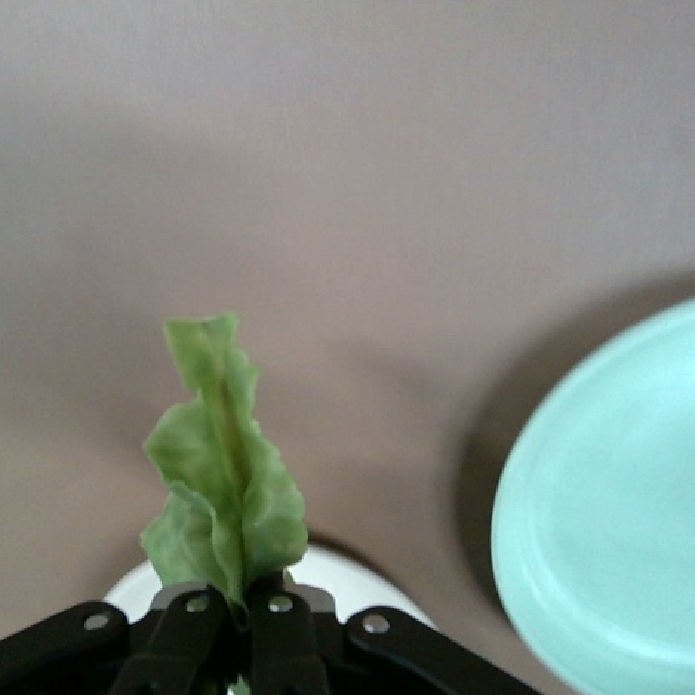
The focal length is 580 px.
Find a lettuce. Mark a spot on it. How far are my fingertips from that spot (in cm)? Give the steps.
Where the fingertips would meet: at (253, 579), depth ≈ 16.4 cm
Lettuce: at (223, 476), depth ≈ 13.3 cm
Ahead = object depth − fingertip depth = 13.3 − 16.4 = -3.1 cm
Right of the fingertips ≈ -0.5 cm
Down from the fingertips ≈ -3.6 cm
Straight-line distance = √(ahead² + right² + down²) = √((-3.1)² + (-0.5)² + (-3.6)²) = 4.8 cm
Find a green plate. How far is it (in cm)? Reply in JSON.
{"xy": [640, 520], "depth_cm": 23.1}
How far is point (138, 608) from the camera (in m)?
0.27
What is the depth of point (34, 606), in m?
0.32
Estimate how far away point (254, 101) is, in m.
0.22
